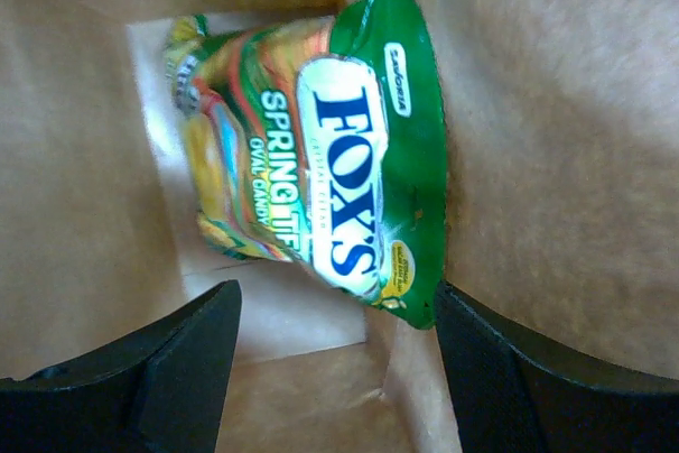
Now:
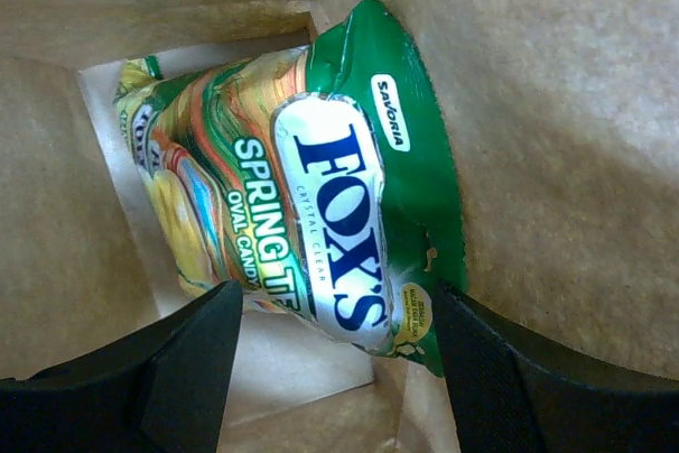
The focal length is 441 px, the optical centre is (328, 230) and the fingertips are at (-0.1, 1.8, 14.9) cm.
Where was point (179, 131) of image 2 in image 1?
[217, 80]
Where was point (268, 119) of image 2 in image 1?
[293, 75]
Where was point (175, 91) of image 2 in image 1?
[217, 45]
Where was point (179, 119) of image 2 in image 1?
[218, 69]
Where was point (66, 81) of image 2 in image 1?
[119, 32]
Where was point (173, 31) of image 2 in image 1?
out of view
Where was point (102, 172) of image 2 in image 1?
[140, 117]
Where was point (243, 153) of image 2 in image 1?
[269, 103]
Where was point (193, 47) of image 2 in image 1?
[237, 11]
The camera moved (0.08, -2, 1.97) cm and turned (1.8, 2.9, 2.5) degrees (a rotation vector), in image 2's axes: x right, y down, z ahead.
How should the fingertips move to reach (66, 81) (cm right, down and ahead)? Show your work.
Match in image 1: (119, 32)
Lens distortion: small
With the camera's turn undone = (119, 32) rotated by (-1.8, -2.9, -2.5) degrees = (86, 53)
Disparity in y = 53 - 81 = -28 px
Pixels from centre = 53 - 230 = -177 px
Depth = (focal length * move down - pixels from centre * move ahead) / disparity = (441 * (-2) - (-177) * 1.97) / (-28) = (-882 - (-348.69)) / (-28) = -533.31 / (-28) = 19.0 cm
Right of the camera = (x - centre x) * depth / focal length = (66 - 328) * 19.0 / 441 = -11.3 cm
Down from the camera = (y - centre y) * depth / focal length = (81 - 230) * 19.0 / 441 = -6.4 cm
From the fingertips = (right, down, depth) - fingertips = (-11.3, -6.4, 19.0) - (-0.1, 1.8, 14.9) = (-11.2, -8.2, 4.1) cm
Between the fingers? no
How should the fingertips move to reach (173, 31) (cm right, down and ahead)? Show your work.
Match in image 1: out of view, so can't triangulate
Depth by eye: about 19.0 cm
Right of the camera = (x - centre x) * depth / focal length = (173 - 328) * 19.0 / 441 = -6.7 cm
Down from the camera = (y - centre y) * depth / focal length = (31 - 230) * 19.0 / 441 = -8.6 cm
From the fingertips = (right, down, depth) - fingertips = (-6.7, -8.6, 19.0) - (-0.1, 1.8, 14.9) = (-6.6, -10.4, 4.1) cm
Between the fingers? no
